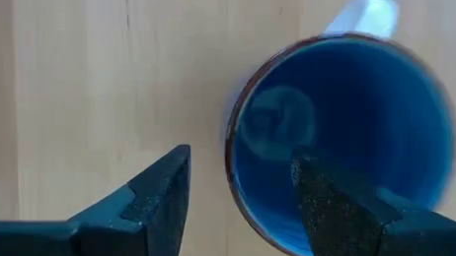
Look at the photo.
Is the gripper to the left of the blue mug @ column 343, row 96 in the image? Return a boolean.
True
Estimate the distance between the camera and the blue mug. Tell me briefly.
That's 17.7 centimeters.
